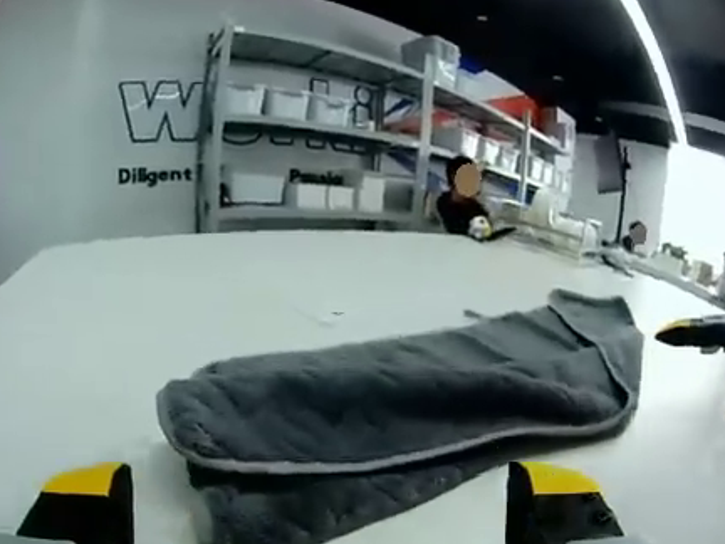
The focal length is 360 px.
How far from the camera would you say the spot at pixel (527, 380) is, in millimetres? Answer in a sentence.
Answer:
The z-distance from the camera to the spot at pixel (527, 380) is 217 millimetres.
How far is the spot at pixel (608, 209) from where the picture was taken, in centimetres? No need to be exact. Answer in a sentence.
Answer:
The spot at pixel (608, 209) sits 472 centimetres from the camera.
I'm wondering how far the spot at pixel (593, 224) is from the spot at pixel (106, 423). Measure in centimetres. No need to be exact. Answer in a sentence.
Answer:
The distance separating the spot at pixel (106, 423) and the spot at pixel (593, 224) is roughly 158 centimetres.
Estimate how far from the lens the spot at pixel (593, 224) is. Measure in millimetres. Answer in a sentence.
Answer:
The spot at pixel (593, 224) lies at roughly 1239 millimetres from the camera.
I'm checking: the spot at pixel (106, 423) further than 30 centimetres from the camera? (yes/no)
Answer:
no
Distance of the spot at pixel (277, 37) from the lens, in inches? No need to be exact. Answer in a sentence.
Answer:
The spot at pixel (277, 37) sits 71 inches from the camera.
